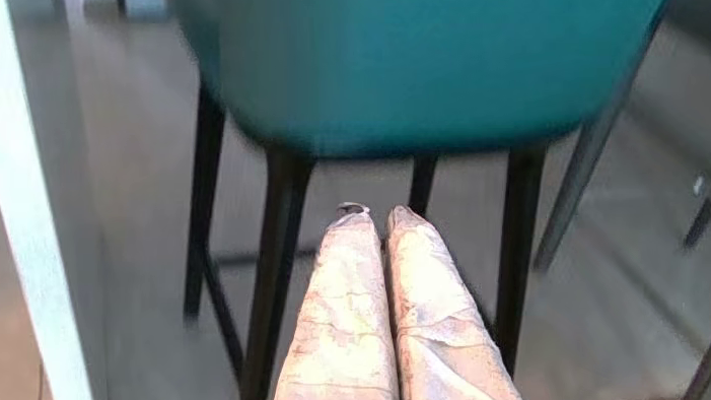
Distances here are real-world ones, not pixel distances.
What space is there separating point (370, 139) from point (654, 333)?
91.8 centimetres

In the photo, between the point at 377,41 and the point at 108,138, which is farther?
the point at 108,138

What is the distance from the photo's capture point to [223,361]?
3.454 ft

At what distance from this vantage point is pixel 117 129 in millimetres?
1607

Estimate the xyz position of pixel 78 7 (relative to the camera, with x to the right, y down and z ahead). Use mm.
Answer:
(-921, -635, 2209)

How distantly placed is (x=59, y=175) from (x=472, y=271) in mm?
885

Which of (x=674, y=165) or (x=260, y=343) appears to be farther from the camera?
(x=674, y=165)

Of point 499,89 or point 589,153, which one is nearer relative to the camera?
point 499,89

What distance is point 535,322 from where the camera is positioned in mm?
1232

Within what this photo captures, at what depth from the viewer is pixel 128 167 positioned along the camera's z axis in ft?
4.86

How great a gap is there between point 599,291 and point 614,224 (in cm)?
26.2

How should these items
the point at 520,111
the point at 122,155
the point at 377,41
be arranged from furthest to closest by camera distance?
the point at 122,155 → the point at 520,111 → the point at 377,41

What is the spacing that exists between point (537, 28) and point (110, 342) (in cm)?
84.3

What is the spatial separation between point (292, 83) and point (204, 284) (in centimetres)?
73.9

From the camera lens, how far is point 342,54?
1.640 feet

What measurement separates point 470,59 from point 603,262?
100.0cm

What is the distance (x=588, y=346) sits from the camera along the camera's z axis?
119.5 cm

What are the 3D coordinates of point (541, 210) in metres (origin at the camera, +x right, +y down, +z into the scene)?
(0.426, 0.028, 1.536)

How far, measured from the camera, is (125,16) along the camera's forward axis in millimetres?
2188

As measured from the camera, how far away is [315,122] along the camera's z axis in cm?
54.6

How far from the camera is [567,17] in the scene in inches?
21.30

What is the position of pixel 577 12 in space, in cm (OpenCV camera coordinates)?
(17.4, -14.5, 54.2)

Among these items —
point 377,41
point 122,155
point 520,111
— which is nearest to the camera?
point 377,41
